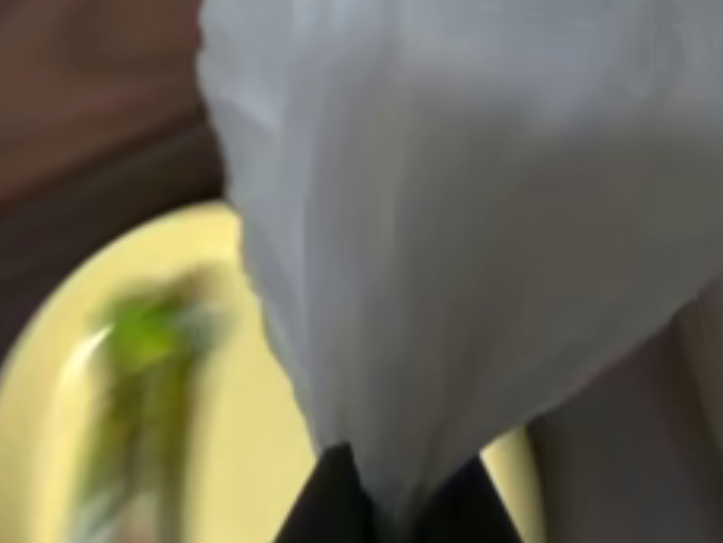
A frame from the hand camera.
camera depth of pixel (118, 36) - 14.3 in
camera depth of pixel (225, 345) - 12.5 in
camera depth of pixel (23, 292) - 14.4 in
camera depth of pixel (254, 506) - 12.3 in
camera depth of pixel (626, 446) - 10.5 in
camera depth of pixel (86, 159) - 14.3 in
camera range to pixel (247, 393) - 12.5 in
3D dist pixel (23, 292) to pixel (247, 393) - 4.0 in
